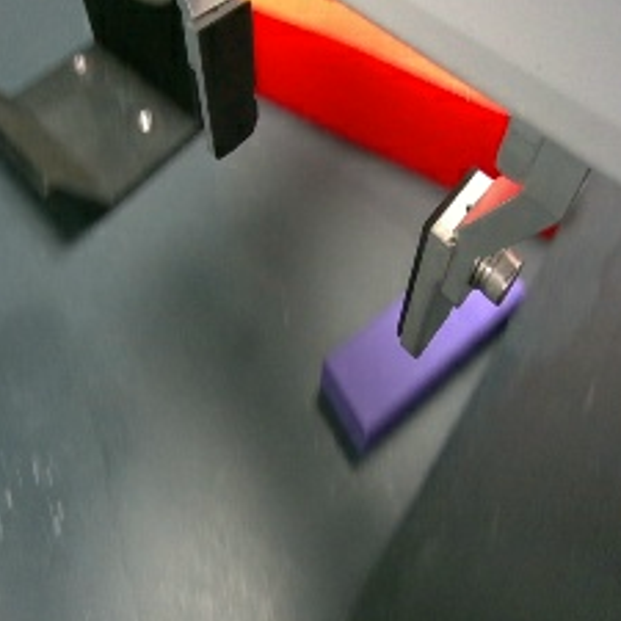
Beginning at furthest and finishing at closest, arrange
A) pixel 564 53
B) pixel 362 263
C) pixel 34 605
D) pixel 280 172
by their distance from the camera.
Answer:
pixel 280 172 → pixel 362 263 → pixel 34 605 → pixel 564 53

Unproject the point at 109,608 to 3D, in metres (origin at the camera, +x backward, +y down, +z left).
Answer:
(-0.165, 0.087, 0.078)

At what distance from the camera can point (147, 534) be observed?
0.580ft

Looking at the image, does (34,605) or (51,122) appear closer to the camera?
(34,605)

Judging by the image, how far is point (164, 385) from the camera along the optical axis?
206 millimetres

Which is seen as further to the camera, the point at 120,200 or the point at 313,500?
the point at 120,200

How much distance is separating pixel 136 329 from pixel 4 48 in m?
0.24

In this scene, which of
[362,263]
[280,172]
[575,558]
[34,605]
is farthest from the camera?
[280,172]

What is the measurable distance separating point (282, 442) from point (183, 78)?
0.18 m

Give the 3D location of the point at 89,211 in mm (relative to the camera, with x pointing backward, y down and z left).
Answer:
(-253, -45, 133)

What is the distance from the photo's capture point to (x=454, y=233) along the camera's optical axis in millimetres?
106

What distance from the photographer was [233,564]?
173 mm

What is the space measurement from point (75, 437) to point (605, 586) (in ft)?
0.66

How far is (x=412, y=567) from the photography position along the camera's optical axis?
0.16 metres

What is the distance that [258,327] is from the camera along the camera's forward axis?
0.22 m

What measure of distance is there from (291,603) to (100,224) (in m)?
0.19

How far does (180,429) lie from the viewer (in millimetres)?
197

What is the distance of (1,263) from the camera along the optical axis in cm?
23.4

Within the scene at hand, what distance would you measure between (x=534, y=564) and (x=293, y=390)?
11.0 centimetres

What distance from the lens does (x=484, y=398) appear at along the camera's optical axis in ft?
0.63

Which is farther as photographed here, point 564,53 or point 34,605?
point 34,605

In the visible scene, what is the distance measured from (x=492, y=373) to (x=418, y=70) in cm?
12.9

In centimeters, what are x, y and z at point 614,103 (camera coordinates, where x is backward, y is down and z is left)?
(-6.1, -2.2, -4.2)
